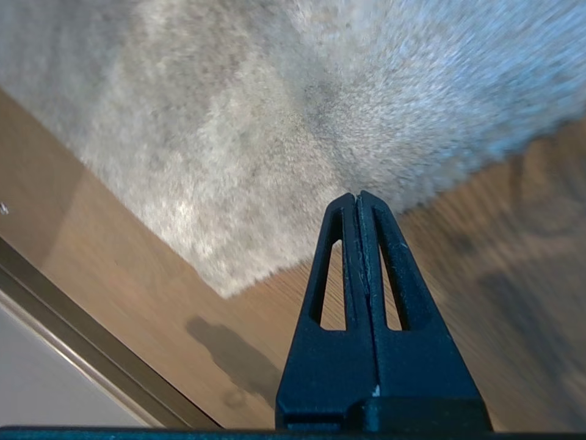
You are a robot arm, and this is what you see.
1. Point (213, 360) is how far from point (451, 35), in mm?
533 mm
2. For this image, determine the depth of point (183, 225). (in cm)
37.3 cm
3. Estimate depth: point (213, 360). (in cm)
57.8 cm
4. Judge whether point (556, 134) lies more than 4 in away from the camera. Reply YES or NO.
YES
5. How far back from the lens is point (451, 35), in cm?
16.3 cm
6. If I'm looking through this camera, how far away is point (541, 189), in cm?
19.1 cm
